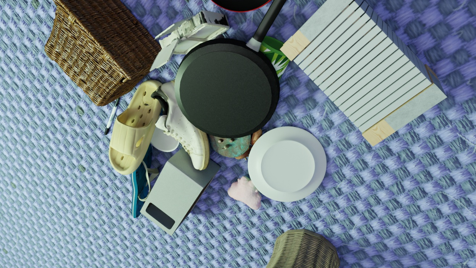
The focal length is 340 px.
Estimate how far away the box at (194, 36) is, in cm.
73.0
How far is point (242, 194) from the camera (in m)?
0.90
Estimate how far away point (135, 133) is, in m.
0.84
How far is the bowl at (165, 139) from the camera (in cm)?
94.6
